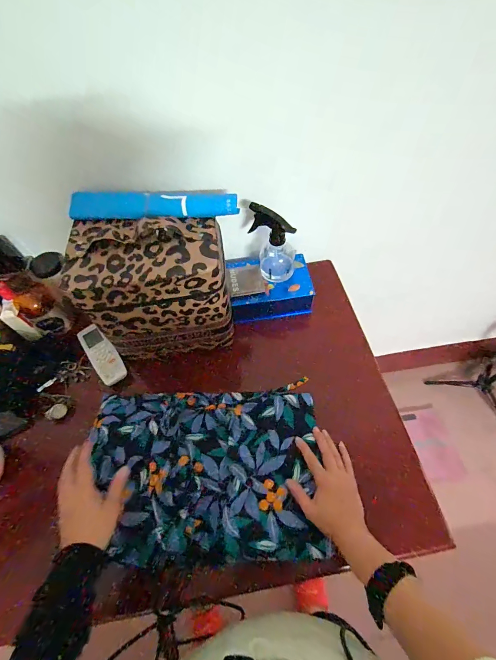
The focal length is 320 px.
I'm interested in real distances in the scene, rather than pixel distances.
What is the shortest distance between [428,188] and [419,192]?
4.1 centimetres

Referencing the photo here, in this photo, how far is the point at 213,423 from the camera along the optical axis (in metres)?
0.553

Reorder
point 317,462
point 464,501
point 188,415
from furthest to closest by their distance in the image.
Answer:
point 464,501
point 188,415
point 317,462

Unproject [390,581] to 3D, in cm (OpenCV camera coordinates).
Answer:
(16.9, 29.9, 37.5)

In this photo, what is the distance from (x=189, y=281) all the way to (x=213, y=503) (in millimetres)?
344

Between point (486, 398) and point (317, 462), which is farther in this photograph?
point (486, 398)

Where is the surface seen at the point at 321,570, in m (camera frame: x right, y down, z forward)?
(0.103, 0.337, 0.443)

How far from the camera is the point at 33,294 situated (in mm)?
611

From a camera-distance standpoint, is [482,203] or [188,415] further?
[482,203]

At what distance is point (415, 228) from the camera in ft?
5.299

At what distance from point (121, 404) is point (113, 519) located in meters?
0.195

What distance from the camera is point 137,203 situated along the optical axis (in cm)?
52.5

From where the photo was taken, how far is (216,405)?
57.4 centimetres

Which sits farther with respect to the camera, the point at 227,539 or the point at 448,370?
the point at 448,370

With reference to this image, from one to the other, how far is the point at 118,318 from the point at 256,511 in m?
0.370

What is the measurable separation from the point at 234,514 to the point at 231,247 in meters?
0.499

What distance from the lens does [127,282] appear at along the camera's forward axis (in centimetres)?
45.5

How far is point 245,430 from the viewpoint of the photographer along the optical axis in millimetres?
544

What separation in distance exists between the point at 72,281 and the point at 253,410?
1.173ft

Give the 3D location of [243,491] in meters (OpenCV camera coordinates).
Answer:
(-0.006, 0.249, 0.487)

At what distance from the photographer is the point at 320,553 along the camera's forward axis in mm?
448

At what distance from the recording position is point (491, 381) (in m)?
1.316

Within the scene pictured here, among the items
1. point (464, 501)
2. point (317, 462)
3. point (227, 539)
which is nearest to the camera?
point (227, 539)
